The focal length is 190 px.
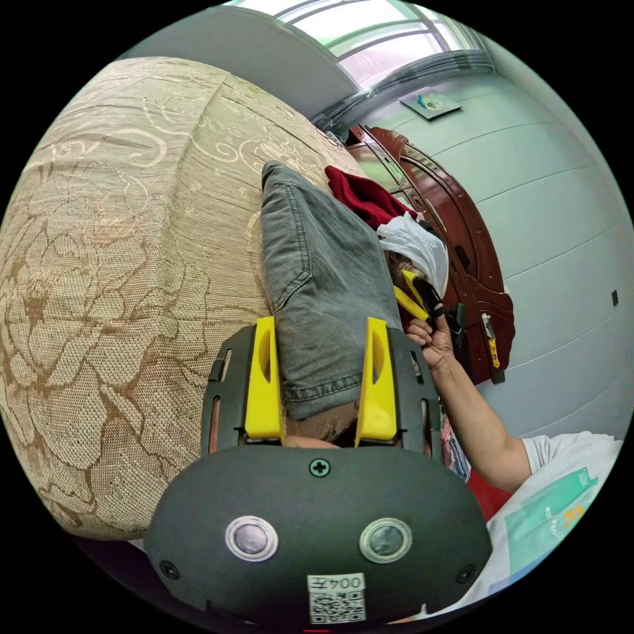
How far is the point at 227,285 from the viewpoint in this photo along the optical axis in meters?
0.18

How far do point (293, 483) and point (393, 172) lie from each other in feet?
5.65

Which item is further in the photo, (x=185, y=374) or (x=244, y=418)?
(x=185, y=374)

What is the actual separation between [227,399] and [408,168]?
6.241ft

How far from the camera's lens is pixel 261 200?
269 millimetres

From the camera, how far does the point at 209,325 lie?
0.15 metres

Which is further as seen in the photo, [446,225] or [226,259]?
[446,225]

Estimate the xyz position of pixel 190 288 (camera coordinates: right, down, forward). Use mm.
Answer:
(-116, -32, 144)

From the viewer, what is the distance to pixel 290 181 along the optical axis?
22.6 centimetres

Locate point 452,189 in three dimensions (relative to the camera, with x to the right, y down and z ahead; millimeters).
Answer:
(1031, -1030, 981)

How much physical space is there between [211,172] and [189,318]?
237 mm

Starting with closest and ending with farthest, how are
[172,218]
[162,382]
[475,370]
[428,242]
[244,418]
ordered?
[244,418] < [162,382] < [172,218] < [428,242] < [475,370]

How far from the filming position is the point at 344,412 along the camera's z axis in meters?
0.24

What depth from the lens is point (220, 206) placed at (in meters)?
0.20

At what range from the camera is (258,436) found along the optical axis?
61mm

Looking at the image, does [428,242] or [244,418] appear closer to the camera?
[244,418]

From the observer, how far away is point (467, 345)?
908 mm

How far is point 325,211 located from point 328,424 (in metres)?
0.31

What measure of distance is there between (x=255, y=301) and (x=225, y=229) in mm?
102

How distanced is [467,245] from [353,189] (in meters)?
0.98

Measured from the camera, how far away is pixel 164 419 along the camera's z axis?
0.09 m

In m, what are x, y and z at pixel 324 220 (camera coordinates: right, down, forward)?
(0.009, -0.155, 0.256)

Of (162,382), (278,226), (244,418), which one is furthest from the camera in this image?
(278,226)
